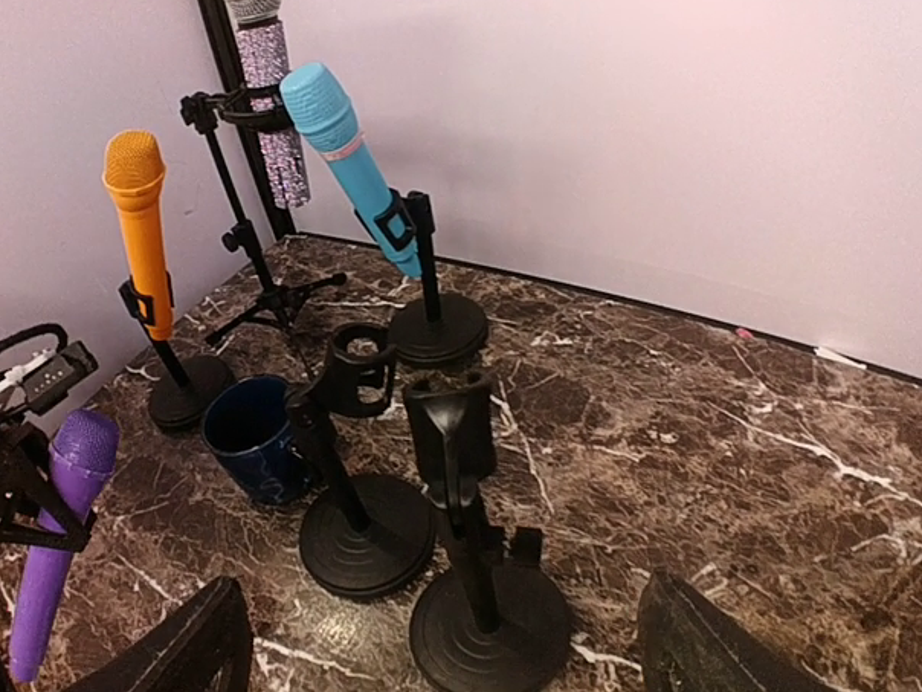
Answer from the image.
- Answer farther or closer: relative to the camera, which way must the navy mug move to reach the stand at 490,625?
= closer
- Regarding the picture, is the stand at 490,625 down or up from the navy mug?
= down
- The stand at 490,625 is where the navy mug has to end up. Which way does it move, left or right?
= right
